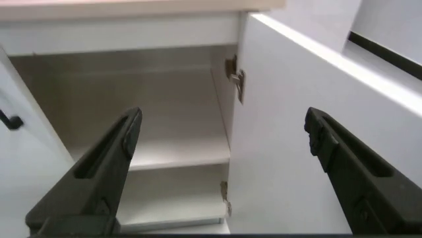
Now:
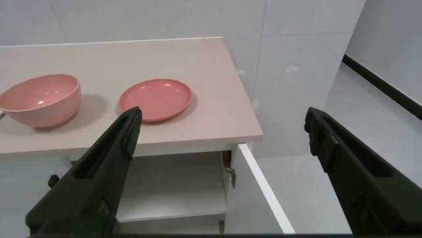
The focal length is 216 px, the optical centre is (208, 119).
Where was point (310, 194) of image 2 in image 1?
hidden
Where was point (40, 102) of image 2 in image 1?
out of view
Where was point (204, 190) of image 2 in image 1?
[201, 135]
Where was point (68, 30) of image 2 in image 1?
out of view
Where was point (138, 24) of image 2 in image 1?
out of view
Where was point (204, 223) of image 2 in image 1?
[202, 191]
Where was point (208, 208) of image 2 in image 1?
[206, 154]
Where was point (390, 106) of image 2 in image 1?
[406, 78]
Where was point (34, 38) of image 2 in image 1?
out of view
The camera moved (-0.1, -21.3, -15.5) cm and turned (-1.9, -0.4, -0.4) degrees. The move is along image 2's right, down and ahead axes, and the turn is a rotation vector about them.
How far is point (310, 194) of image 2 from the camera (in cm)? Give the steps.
Match in image 1: hidden, so can't triangulate
Estimated depth ≈ 111.9 cm
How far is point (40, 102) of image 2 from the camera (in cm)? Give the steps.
Match in image 1: out of view, so can't triangulate
Estimated depth ≈ 49.0 cm
